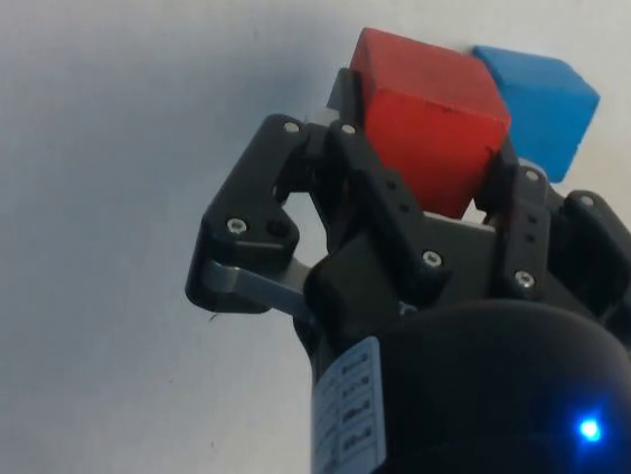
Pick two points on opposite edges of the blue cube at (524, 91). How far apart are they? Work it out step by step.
Real span ≈ 7.1 cm
Edge pixels: (477, 46), (579, 143)
Apparent span = √((579 - 477)² + (143 - 46)²) = 141 px
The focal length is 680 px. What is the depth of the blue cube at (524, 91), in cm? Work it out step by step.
Depth = focal length · real span / apparent span = 680 · 7.1 / 141 = 34.2 cm
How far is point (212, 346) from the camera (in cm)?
45.7
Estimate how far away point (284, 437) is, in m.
0.515
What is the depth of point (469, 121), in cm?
21.0
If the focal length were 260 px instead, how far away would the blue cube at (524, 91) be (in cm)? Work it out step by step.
Depth = focal length · real span / apparent span = 260 · 7.1 / 141 = 13.1 cm
